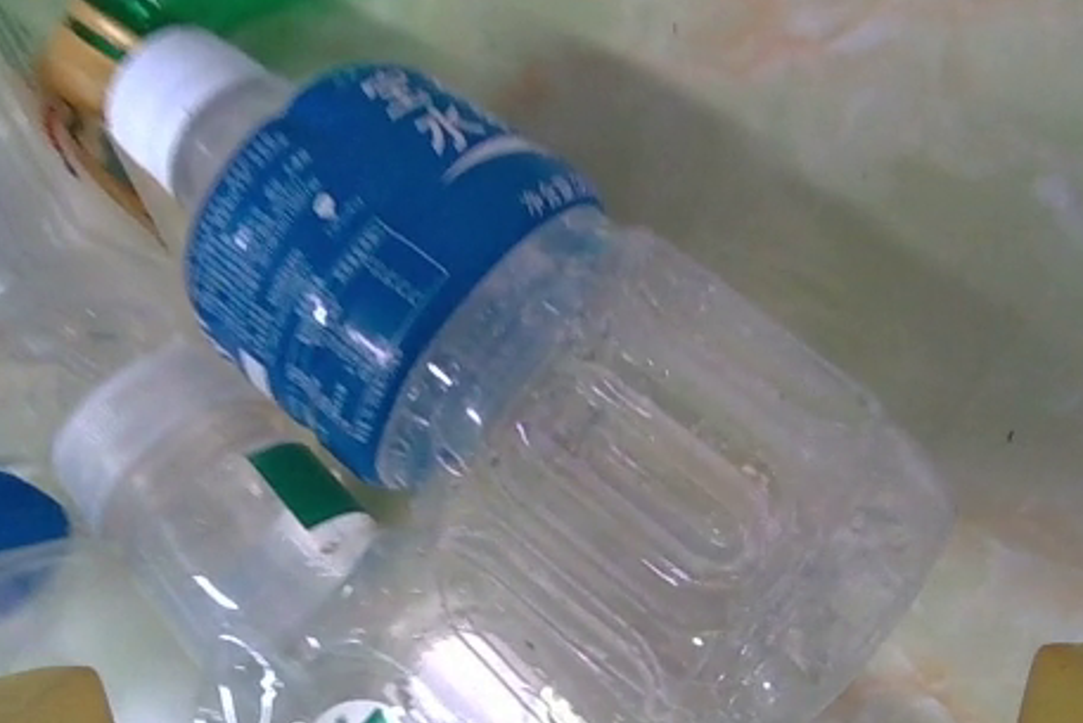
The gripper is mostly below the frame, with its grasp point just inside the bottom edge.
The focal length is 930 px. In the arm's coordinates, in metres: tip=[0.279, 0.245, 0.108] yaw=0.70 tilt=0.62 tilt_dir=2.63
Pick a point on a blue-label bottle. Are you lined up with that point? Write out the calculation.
Blue-label bottle: at (541, 387)
Going straight down, the gripper lands at: (679, 589)
Offset right in the picture ~ -0.013 m
Offset up in the picture ~ 0.036 m
Picture right, in the arm's axes = (cos(yaw), sin(yaw)) = (cos(0.70), sin(0.70)) = (0.765, 0.644)
Picture up, in the arm's axes = (-sin(yaw), cos(yaw)) = (-0.644, 0.765)
Move = offset right * picture right + offset up * picture up = -0.013 * (0.765, 0.644) + 0.036 * (-0.644, 0.765) = (-0.033, 0.019) m
Goal = tip + move = (0.279, 0.245) + (-0.033, 0.019) = (0.246, 0.264) m
Distance to move = sqrt((-0.033)**2 + 0.019**2) = 0.038 m
Lined up (within 0.02 m)? 0.038 >= 0.02, so no
